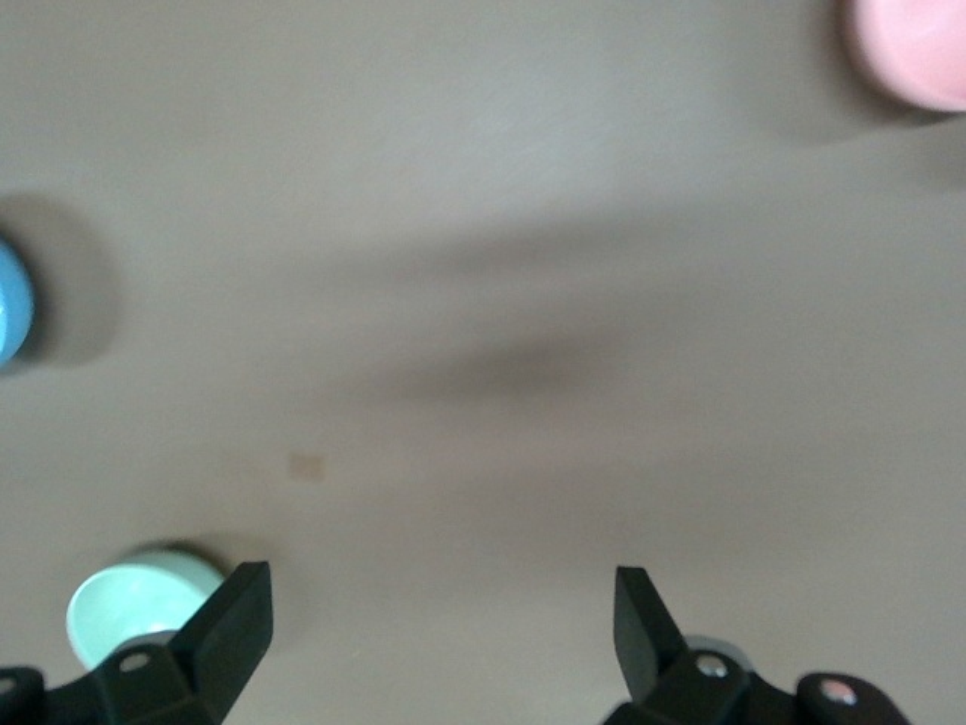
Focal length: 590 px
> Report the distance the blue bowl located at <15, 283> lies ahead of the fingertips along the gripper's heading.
27.8 cm in the pointing direction.
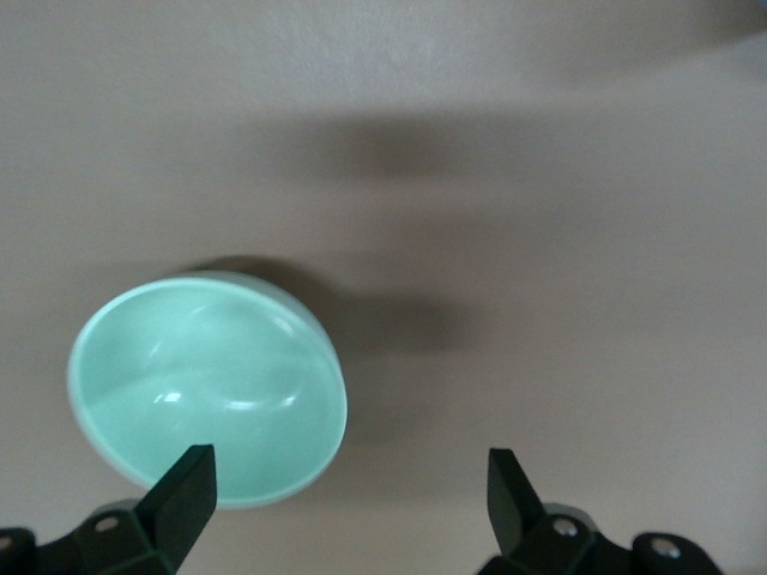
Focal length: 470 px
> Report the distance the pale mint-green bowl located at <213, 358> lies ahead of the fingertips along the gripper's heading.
10.6 cm in the pointing direction.
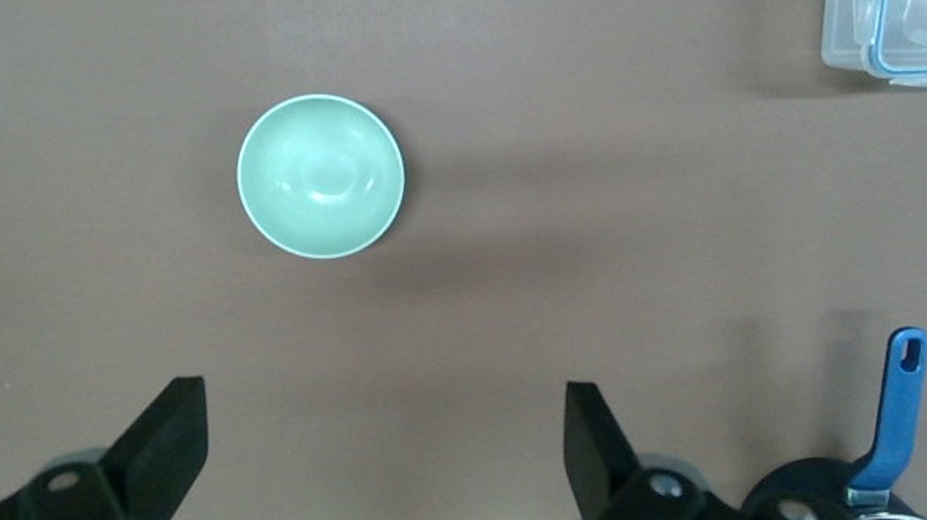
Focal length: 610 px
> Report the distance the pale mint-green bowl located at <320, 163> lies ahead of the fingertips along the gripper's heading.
38.2 cm in the pointing direction.
